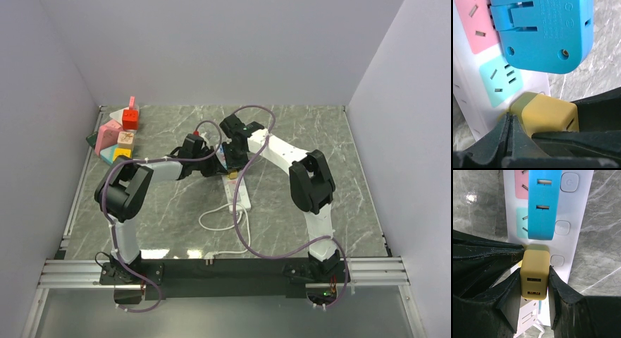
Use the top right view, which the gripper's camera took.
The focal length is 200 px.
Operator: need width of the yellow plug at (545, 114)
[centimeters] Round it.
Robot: Around 4 centimeters, I'd say.
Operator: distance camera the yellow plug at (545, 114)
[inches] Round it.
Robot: Around 5 inches.
